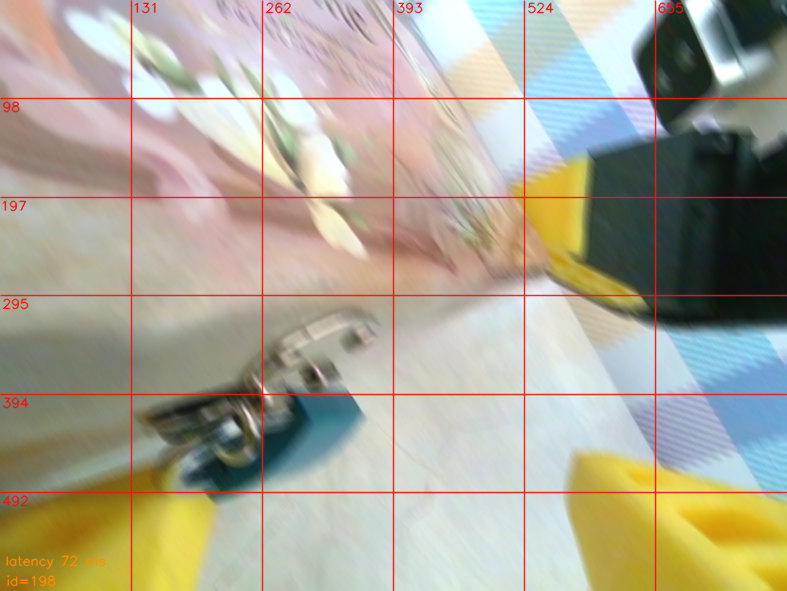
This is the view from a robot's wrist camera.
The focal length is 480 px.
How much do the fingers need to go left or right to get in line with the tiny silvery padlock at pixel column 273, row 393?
Left 1.7 cm.
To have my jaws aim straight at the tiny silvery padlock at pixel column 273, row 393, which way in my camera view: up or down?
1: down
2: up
2
